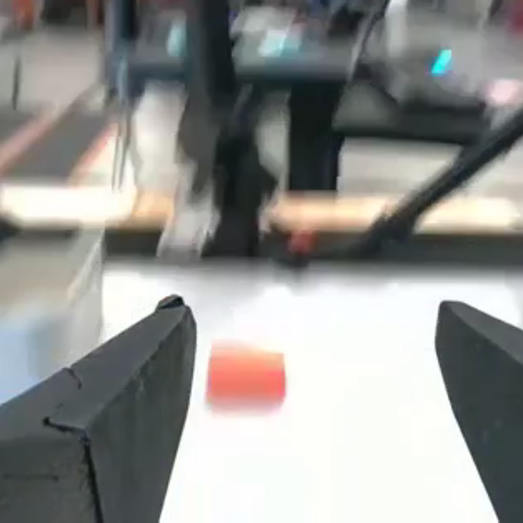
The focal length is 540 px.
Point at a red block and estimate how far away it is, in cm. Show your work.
Position in the image: (245, 373)
Edges: (207, 376), (285, 376)
Apparent size = 285 - 207 = 78 px
True size ~ 5.9 cm
Distance from the camera = focal length * true size / apparent size = 540 * 5.9 / 78 = 40.8 cm
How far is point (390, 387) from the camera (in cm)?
43.6
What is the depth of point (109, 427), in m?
0.063
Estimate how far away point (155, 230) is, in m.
0.642
